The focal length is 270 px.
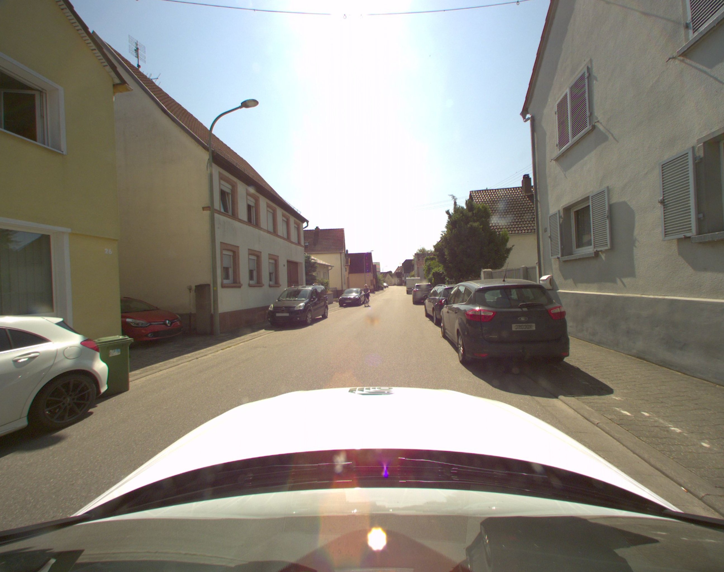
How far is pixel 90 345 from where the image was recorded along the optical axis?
372 cm

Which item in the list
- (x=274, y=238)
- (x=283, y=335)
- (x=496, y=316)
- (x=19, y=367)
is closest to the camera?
(x=19, y=367)

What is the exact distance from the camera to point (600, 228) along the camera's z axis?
5.43 metres

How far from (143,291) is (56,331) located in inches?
324

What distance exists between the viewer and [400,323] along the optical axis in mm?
10773

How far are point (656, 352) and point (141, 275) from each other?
1459cm

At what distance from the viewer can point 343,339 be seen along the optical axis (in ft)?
26.0

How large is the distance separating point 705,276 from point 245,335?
1100cm

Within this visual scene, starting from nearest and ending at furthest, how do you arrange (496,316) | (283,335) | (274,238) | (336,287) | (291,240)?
1. (496,316)
2. (283,335)
3. (274,238)
4. (291,240)
5. (336,287)

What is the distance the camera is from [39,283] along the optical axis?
17.6 feet

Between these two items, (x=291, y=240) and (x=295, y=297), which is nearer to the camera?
(x=295, y=297)

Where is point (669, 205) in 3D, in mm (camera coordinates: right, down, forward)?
(4456, -1138, 3985)

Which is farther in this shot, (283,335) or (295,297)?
(295,297)

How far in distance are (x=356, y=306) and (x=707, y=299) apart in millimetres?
19994

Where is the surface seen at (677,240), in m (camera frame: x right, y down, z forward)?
(4.57, -0.63, 3.99)

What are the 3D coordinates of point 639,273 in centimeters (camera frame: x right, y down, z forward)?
(469, -18, 467)

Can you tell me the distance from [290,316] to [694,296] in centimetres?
1087

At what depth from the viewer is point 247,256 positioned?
12276 mm

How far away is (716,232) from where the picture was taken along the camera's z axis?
350 centimetres

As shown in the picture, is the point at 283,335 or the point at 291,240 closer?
the point at 283,335

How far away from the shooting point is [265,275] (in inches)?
545

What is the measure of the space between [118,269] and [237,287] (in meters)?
4.94

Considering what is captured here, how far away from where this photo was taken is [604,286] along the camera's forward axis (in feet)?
18.2
